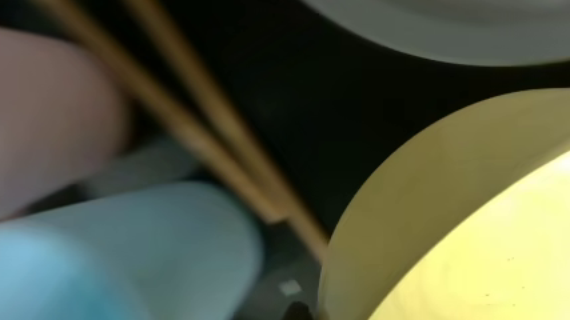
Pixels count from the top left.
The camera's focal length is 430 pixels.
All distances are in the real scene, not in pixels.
The spot at x=215, y=266 and the spot at x=16, y=131 are 7.5 centimeters apart.
The spot at x=122, y=42 and the spot at x=56, y=95 are 4.2 centimeters apart.
The spot at x=401, y=4 and the spot at x=36, y=252 are 13.3 centimeters apart.
The distance between the lens and the spot at x=215, y=266 is 14.8 centimeters.
